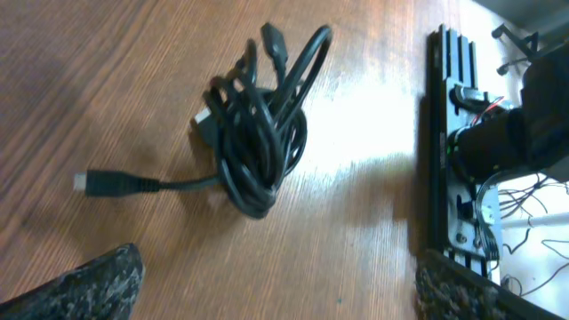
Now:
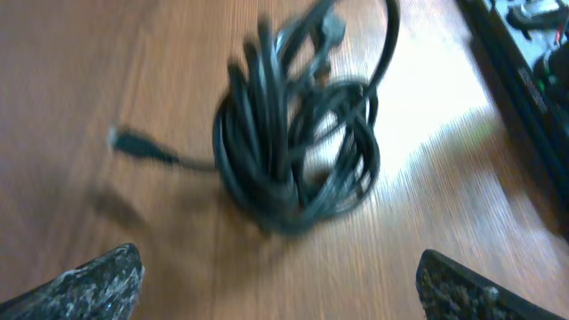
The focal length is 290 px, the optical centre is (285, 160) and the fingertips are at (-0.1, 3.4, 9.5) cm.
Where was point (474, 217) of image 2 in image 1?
[365, 224]
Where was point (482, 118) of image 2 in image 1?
[403, 158]
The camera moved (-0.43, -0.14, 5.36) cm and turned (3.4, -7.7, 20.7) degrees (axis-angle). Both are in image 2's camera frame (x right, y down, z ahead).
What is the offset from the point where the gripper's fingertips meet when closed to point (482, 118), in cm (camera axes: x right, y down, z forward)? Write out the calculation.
In image 1: (403, 158)
Lens distortion: small, but the point shifts too little to triangulate reliably
Depth by eye ≈ 24.5 cm
Right of the camera ≈ 16.9 cm
Down from the camera ≈ -3.6 cm
Offset = (right, down, depth) - fingertips = (16.9, -3.6, 24.5) - (-0.1, 3.4, 9.5) = (17.0, -7.0, 15.0) cm
Between the fingers? no
